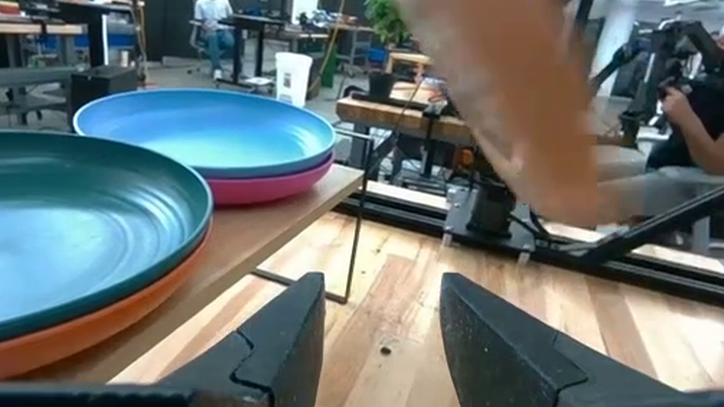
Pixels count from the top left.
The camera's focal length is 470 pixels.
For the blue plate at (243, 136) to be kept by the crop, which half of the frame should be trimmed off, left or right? right
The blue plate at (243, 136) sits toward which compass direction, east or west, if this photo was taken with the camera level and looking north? west
